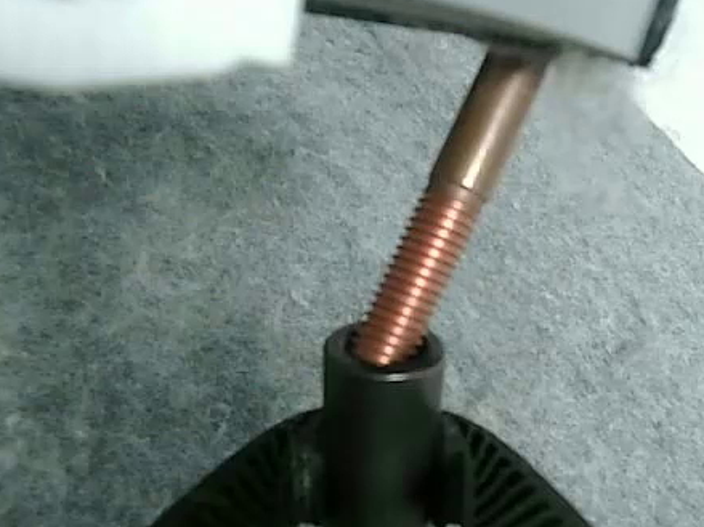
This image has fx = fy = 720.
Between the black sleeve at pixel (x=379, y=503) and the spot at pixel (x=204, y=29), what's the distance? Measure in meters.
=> Around 0.08 meters.
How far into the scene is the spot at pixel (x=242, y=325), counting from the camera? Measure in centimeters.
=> It's about 23 centimeters away.
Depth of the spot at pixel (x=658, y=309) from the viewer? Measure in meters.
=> Close to 0.33 meters.
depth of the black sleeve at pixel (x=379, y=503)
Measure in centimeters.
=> It's 11 centimeters away.
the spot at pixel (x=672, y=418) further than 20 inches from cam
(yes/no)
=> No
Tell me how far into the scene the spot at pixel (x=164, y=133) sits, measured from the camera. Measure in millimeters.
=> 270 millimeters.
